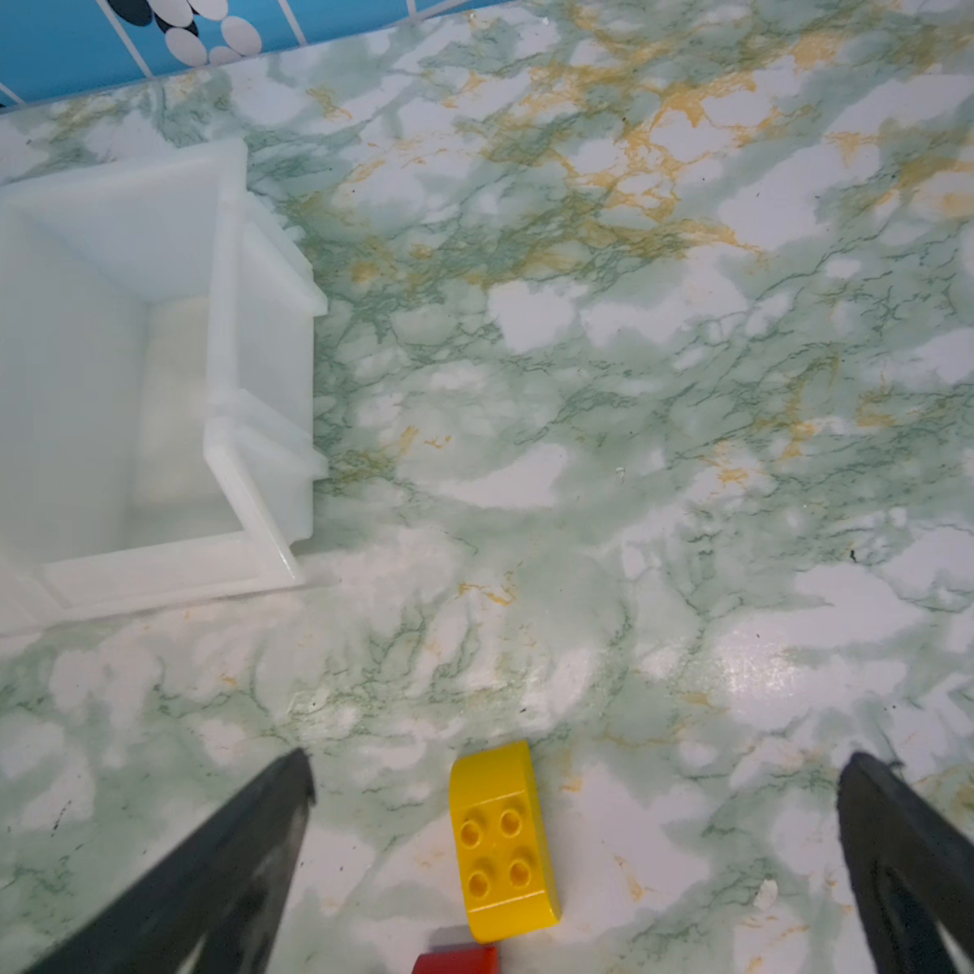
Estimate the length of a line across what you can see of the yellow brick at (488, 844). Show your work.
Actual size ≈ 3.5 cm
Opposite edges: (457, 851), (545, 833)
Size in the image = √((545 − 457)² + (851 − 833)²) = 90 px
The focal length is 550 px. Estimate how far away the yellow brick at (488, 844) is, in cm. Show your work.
Depth = focal length × actual size / size in the image = 550 × 3.5 / 90 = 21.4 cm
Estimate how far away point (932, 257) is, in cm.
27.5
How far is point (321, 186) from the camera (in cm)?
33.1
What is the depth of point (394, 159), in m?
0.33
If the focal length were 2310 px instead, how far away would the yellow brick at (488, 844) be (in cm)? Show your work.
Depth = focal length × actual size / size in the image = 2310 × 3.5 / 90 = 89.8 cm
